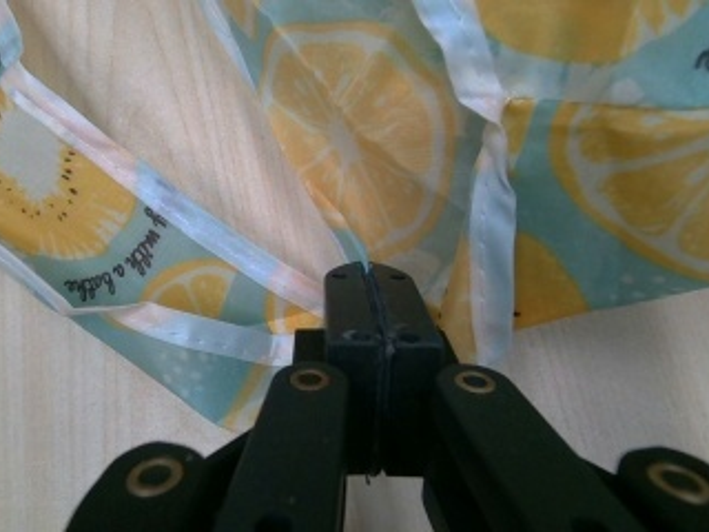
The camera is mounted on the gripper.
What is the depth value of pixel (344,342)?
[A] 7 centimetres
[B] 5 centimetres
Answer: [A]
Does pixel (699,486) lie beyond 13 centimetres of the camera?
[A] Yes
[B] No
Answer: [B]
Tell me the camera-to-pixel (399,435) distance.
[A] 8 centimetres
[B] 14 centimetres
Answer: [A]
